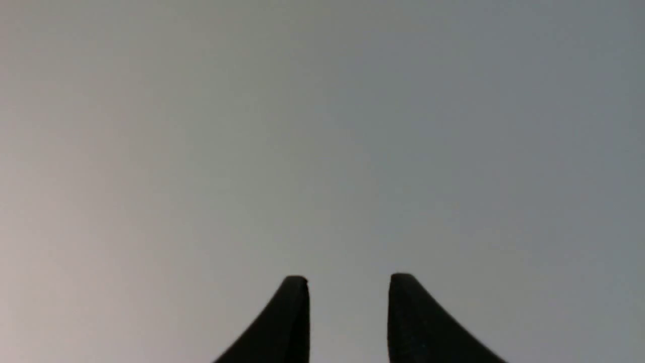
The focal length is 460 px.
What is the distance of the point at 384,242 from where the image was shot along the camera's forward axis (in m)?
0.375

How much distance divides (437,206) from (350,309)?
0.365 ft

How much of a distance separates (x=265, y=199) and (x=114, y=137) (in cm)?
13.1

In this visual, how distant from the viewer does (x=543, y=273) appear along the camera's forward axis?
14.81 inches

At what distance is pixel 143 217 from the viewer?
378 mm

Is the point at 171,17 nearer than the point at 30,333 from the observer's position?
Yes

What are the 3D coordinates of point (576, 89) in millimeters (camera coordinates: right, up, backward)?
(193, 79, -363)

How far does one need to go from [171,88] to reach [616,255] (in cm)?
38.5

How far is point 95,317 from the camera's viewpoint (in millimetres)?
389

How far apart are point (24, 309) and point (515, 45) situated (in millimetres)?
459

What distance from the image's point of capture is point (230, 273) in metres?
0.381

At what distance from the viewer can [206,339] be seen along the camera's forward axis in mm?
387

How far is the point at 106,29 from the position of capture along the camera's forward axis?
0.361 meters

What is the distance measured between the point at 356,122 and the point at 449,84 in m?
0.080

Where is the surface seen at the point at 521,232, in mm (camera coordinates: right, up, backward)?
(154, -35, -374)

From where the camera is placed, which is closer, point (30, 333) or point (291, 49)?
point (291, 49)

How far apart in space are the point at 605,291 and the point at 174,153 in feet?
1.213

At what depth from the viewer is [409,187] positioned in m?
0.371

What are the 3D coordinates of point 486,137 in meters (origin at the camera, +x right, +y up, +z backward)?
(0.124, 0.041, -0.367)

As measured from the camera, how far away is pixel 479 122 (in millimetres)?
366
